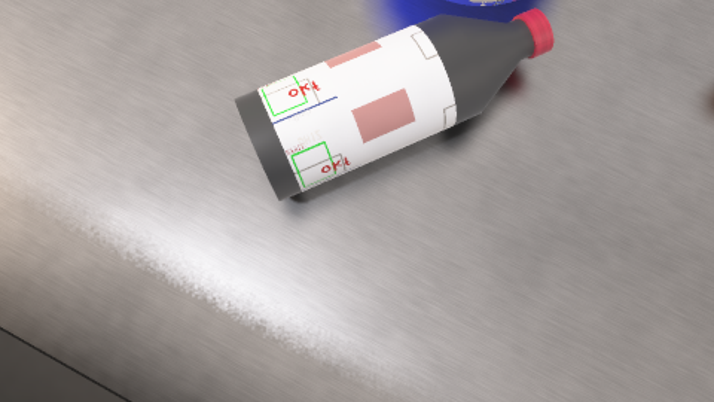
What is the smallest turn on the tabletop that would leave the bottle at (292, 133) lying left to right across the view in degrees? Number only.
24
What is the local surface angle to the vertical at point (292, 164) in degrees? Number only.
43
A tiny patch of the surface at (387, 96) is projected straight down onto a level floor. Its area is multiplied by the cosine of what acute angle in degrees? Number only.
21
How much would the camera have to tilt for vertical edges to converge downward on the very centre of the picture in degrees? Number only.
13
